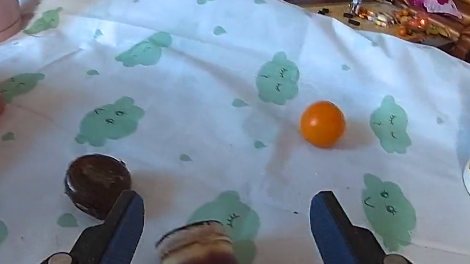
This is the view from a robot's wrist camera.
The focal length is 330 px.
Reading the photo right to left like a line of Arabic text, do you come to the orange at (323, 124) after or before the photo's centre?
Before.
If a scanner read the photo column by column starting from the right, which would it reach first: the dark brown round fruit at (98, 184) or the orange at (323, 124)?
The orange.
